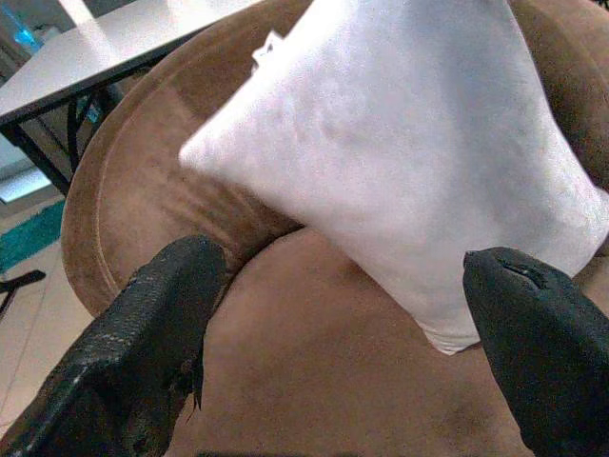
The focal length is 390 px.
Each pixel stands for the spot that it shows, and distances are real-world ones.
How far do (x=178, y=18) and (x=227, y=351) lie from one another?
694mm

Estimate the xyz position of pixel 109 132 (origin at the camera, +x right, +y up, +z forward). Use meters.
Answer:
(-0.322, 0.156, 0.621)

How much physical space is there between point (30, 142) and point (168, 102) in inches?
16.61

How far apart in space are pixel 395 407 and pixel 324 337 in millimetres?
136

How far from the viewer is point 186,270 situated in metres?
0.078

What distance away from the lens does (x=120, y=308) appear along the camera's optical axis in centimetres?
6.6

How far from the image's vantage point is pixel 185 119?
638mm

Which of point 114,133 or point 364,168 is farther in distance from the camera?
point 114,133

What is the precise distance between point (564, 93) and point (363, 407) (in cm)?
45.9

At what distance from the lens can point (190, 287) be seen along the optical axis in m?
0.080

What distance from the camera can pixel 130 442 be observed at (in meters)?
0.063

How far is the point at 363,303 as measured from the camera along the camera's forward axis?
0.580 meters

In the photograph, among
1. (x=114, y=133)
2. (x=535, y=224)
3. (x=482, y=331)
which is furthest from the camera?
(x=114, y=133)

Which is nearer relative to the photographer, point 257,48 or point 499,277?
point 499,277

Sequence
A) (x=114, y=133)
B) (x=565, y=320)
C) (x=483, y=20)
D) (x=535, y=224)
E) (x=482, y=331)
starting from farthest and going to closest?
(x=114, y=133) > (x=535, y=224) > (x=483, y=20) > (x=482, y=331) > (x=565, y=320)

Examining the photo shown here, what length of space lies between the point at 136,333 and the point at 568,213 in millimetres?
411

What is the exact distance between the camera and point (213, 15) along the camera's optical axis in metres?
0.739

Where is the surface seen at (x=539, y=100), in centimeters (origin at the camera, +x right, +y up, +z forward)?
(19.2, 10.7, 32.0)

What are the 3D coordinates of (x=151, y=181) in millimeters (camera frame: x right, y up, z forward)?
(-249, 76, 610)

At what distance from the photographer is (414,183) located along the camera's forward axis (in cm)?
31.1

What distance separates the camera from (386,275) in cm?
39.3

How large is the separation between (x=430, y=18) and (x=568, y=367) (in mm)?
273

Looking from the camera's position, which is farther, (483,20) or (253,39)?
(253,39)
